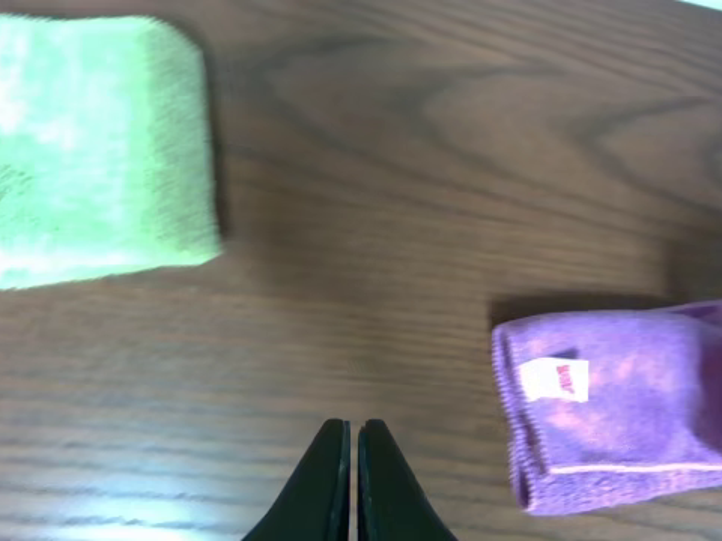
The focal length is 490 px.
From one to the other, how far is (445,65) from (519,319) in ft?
0.488

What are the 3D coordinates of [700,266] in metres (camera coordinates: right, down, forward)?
(0.210, -0.002, 0.305)

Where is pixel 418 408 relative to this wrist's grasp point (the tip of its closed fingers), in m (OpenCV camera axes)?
(0.033, 0.037, 0.158)

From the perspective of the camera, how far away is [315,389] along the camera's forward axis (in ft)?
0.793

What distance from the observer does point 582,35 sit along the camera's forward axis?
30.3 centimetres

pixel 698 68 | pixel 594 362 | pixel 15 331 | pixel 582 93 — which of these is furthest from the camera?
pixel 698 68

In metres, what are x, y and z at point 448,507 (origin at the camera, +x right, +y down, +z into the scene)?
(0.045, 0.122, 0.251)

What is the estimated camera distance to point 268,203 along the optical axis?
246 millimetres

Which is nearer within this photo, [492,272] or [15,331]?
[15,331]

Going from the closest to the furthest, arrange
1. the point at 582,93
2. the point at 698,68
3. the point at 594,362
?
the point at 594,362, the point at 582,93, the point at 698,68

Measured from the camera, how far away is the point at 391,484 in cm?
6.7

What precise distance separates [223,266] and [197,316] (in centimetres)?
2.7

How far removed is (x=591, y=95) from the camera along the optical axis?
0.300 metres

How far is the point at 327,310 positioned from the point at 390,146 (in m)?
0.095

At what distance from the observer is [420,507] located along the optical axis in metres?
0.061

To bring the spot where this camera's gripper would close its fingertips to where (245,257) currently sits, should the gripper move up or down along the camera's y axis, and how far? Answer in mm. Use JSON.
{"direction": "up", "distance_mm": 40}

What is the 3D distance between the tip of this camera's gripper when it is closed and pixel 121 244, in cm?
15.2

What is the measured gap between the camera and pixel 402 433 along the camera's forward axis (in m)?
0.249

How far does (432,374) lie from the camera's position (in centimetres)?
25.6

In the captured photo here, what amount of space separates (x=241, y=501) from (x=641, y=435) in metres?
0.211

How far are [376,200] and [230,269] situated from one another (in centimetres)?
8.4

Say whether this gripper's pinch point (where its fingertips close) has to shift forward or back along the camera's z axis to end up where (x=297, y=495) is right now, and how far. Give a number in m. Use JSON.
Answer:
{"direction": "back", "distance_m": 0.031}

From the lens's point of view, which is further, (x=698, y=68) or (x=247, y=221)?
(x=698, y=68)

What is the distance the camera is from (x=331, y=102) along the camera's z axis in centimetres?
25.9

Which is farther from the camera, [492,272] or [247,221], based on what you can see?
[492,272]

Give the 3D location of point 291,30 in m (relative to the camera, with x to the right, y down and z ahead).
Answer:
(-0.037, -0.128, 0.258)

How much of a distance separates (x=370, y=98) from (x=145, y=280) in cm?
15.0
